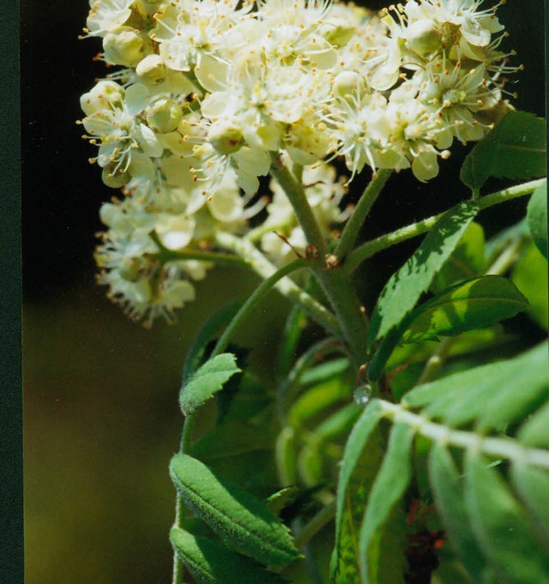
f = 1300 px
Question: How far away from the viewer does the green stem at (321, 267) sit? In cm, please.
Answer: 28.1

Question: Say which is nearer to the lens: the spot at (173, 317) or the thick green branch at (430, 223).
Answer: thick green branch at (430, 223)

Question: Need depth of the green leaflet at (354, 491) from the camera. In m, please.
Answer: 0.251

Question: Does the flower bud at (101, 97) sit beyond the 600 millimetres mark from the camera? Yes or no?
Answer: no

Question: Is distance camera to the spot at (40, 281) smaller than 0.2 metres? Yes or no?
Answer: no

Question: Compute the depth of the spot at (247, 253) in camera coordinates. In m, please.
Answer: 0.320

